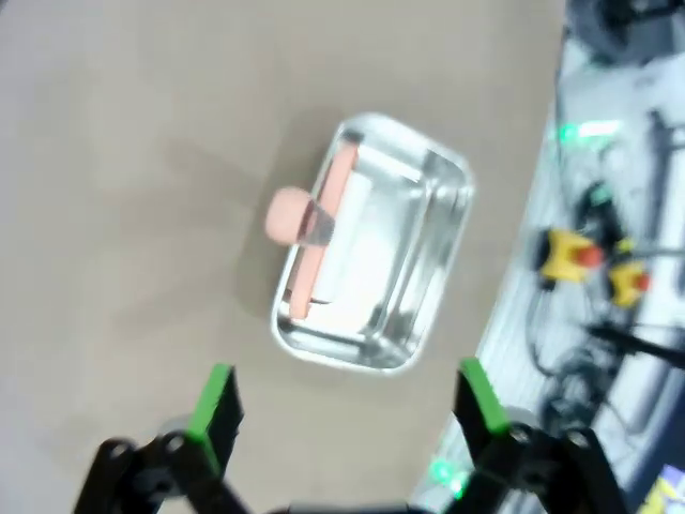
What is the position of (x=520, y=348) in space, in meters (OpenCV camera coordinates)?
(0.311, 0.148, 0.616)

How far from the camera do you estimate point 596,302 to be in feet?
2.21

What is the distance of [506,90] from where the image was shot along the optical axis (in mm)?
371

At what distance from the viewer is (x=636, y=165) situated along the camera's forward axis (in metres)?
0.68

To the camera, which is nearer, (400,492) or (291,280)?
(291,280)

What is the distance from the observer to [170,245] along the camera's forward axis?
28.9 cm

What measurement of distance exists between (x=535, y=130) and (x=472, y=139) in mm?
98

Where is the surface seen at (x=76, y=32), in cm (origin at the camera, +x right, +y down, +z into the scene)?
(-22.6, -19.7, 23.3)

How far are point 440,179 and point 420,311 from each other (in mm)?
116

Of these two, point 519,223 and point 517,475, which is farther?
point 519,223

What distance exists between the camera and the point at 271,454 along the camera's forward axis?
0.34m

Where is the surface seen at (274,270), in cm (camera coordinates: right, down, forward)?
(-5.5, 0.6, 31.9)

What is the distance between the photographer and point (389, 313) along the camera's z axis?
351mm

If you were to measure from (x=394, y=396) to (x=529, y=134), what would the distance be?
0.32 m

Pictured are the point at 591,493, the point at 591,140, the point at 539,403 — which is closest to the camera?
the point at 591,493

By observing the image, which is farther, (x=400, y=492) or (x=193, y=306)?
(x=400, y=492)

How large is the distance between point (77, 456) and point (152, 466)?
1.034 feet

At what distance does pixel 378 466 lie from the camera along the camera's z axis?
0.39 metres

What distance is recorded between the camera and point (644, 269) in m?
0.70

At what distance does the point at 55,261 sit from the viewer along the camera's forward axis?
257mm

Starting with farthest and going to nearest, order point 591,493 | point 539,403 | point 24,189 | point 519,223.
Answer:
1. point 539,403
2. point 519,223
3. point 24,189
4. point 591,493

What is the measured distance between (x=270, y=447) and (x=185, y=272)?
185mm

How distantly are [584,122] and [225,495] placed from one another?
72.5 centimetres
